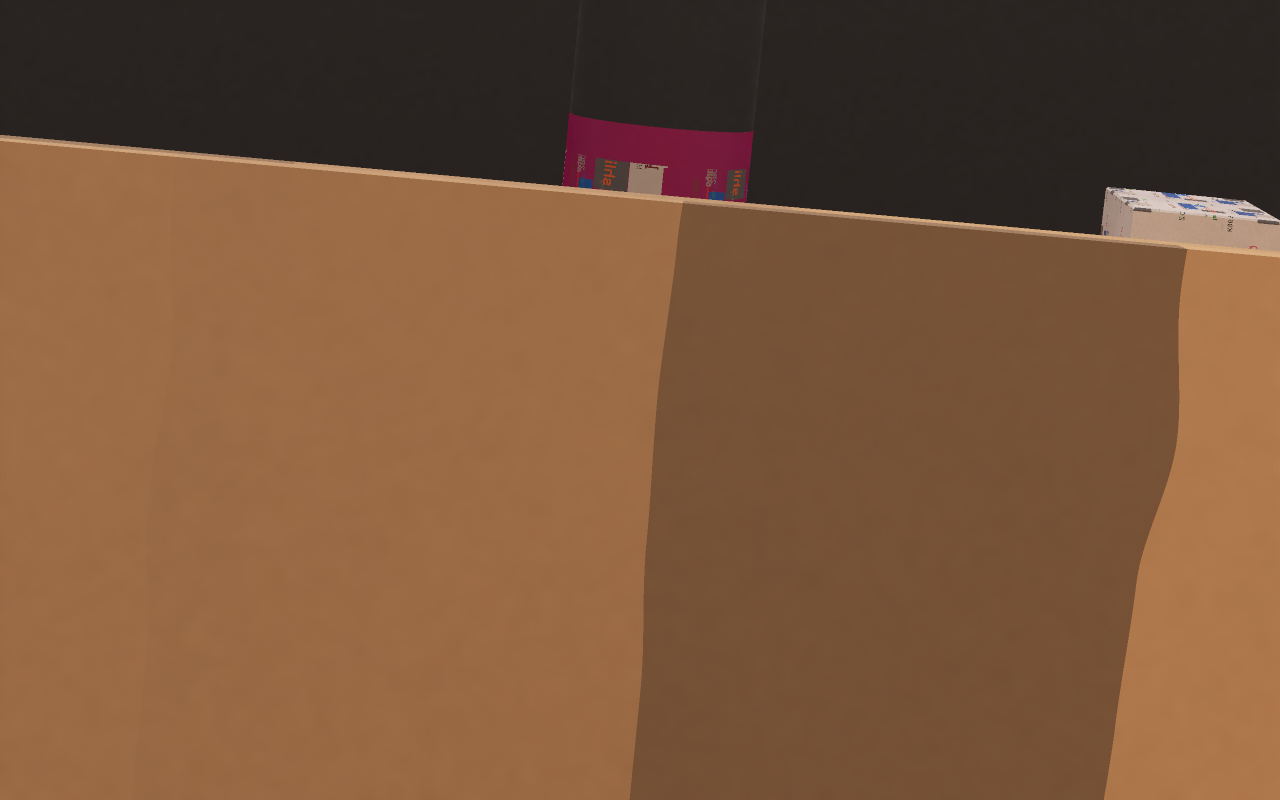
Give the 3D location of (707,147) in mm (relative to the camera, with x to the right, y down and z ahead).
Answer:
(31, -117, 1524)

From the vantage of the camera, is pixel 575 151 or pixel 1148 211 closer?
pixel 1148 211

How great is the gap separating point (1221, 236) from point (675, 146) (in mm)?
297

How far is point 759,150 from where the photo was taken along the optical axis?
6.735ft

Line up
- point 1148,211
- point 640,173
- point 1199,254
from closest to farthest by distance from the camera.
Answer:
point 1199,254 → point 1148,211 → point 640,173

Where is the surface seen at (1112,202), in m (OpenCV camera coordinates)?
(0.201, -0.084, 1.394)

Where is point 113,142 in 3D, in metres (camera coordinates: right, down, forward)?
(-0.325, -0.159, 2.025)

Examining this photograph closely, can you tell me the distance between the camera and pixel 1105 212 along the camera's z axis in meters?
1.414

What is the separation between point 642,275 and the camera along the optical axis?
98.6 cm

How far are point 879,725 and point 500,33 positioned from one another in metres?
1.081

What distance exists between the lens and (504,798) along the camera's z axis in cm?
100.9

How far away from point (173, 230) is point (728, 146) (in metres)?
0.589

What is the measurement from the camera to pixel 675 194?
4.995 feet

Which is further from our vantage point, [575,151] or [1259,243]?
[575,151]

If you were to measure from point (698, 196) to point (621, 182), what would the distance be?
0.120ft

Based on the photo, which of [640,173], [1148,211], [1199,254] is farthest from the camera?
[640,173]

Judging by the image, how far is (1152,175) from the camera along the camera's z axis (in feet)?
6.798

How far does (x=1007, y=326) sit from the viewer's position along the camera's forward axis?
3.269ft

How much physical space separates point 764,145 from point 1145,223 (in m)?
0.744

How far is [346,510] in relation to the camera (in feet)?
3.253

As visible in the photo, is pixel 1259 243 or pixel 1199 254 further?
pixel 1259 243

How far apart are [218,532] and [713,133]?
58.2 centimetres

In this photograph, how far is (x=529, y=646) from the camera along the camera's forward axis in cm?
100.2
